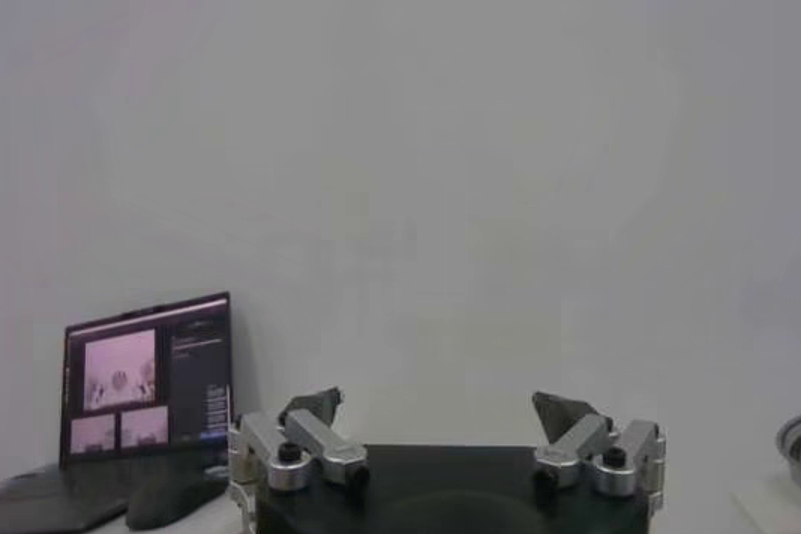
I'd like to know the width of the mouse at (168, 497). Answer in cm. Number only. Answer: 4.6
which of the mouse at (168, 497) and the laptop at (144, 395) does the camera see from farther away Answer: laptop
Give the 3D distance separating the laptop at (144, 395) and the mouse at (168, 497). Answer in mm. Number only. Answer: 377
